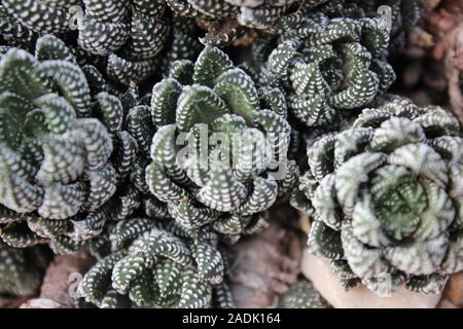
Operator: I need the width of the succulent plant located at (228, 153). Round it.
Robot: 4 centimeters.
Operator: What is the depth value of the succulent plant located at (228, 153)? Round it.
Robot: 25 centimeters.
